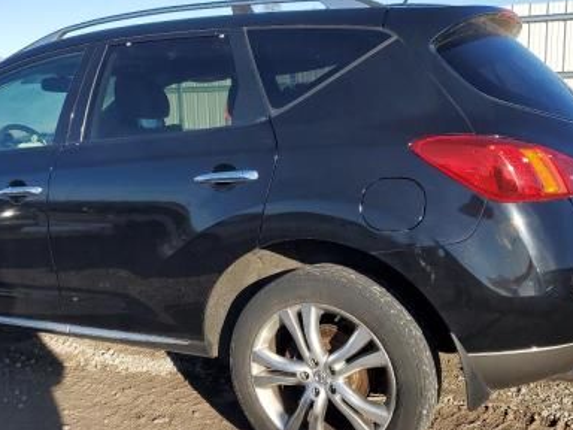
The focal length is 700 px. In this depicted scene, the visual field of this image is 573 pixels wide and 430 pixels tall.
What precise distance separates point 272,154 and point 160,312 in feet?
2.89

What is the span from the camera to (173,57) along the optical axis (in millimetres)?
3190

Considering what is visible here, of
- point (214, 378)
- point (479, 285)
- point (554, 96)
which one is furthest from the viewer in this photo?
point (214, 378)

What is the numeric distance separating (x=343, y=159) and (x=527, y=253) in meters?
0.71

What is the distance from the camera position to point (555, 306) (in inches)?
96.7

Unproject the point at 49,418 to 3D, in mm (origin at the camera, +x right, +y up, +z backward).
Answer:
(-1153, -994, -3295)

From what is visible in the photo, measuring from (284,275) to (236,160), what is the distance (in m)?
0.50

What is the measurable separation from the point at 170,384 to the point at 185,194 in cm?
129

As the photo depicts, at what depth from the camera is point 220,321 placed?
3.01 metres

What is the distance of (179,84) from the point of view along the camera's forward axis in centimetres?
314

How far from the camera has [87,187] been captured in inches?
122

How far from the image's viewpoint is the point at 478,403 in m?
2.64

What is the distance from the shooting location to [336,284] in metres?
2.66

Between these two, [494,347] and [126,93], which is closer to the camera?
[494,347]

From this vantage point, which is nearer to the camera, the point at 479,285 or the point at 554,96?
the point at 479,285

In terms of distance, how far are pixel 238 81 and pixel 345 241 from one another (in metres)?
0.87

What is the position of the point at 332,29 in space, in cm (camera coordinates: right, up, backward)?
(18, 75, -288)

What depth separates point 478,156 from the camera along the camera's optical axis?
97.3 inches

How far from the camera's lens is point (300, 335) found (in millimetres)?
2752

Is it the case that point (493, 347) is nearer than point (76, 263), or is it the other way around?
point (493, 347)

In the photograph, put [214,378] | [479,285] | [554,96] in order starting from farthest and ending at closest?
1. [214,378]
2. [554,96]
3. [479,285]

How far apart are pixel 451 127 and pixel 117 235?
1469 millimetres

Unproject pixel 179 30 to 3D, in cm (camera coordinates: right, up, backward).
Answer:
(-49, 84, -319)
